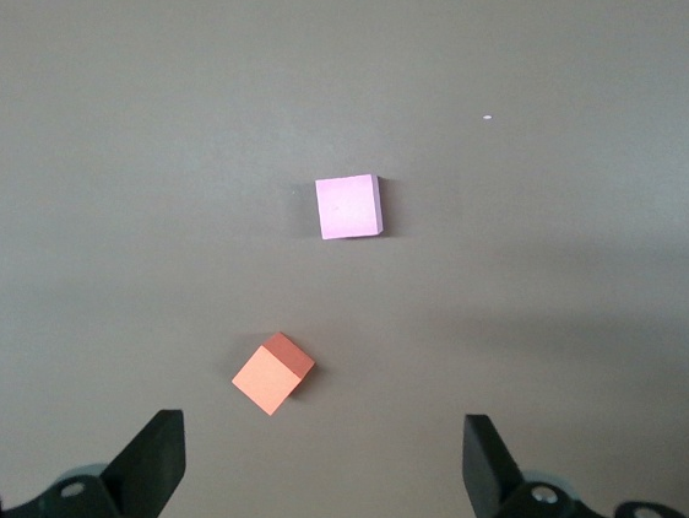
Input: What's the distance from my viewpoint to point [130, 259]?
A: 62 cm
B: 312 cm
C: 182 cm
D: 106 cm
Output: A
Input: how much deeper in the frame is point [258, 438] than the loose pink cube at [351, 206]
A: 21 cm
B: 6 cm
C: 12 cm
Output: C
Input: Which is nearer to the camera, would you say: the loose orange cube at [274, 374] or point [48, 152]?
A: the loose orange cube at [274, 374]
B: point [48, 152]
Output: A
